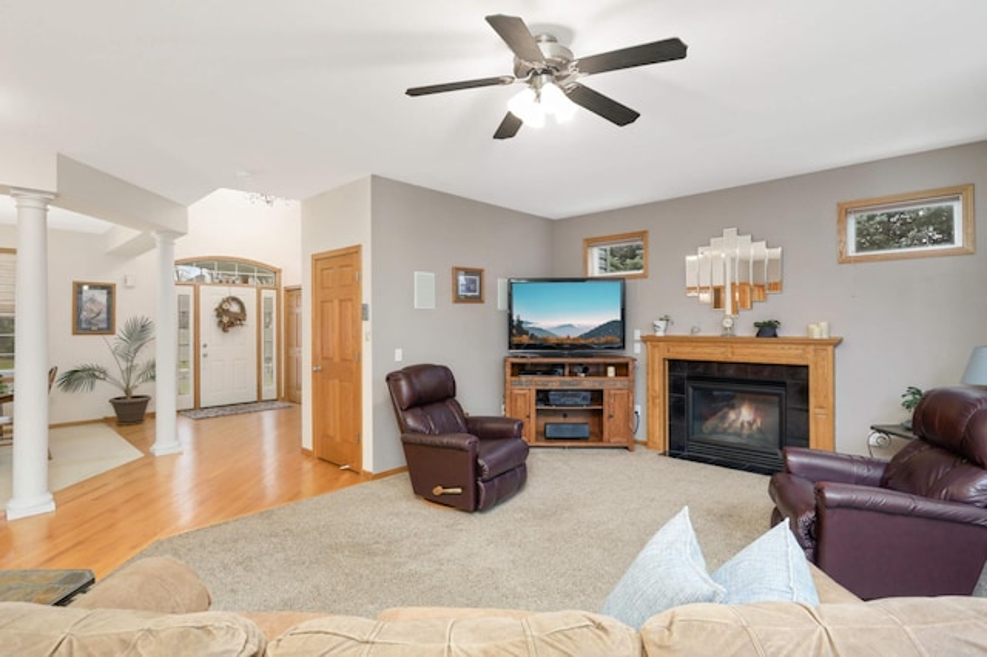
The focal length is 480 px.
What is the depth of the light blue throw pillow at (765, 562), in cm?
111.5
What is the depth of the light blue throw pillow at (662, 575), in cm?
109.5
